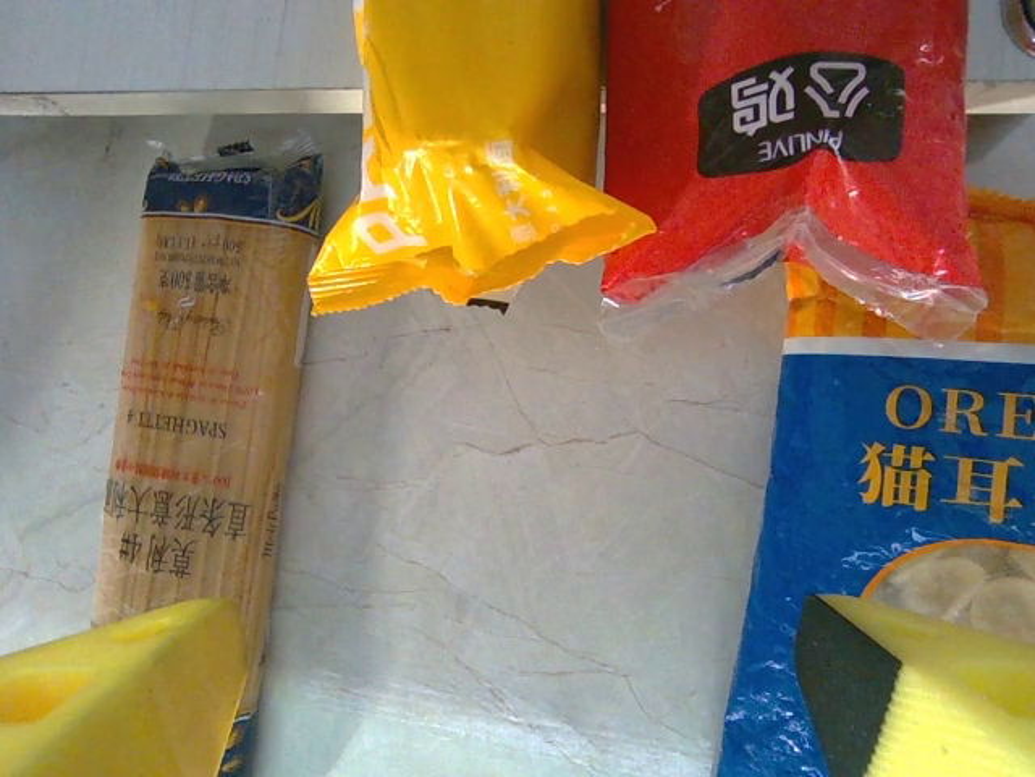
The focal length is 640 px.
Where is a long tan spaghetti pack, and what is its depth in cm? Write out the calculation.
Pixel: (228, 227)
Edges: (115, 441), (285, 463)
Size in the image = √((285 - 115)² + (463 - 441)²) = 171 px
Physical size ≈ 7.0 cm
Distance from the camera = focal length × physical size / size in the image = 640 × 7.0 / 171 = 26.2 cm
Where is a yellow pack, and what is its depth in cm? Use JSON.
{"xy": [479, 195], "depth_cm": 13.5}
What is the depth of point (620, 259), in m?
0.147
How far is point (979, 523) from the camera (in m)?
0.155
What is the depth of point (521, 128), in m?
0.130
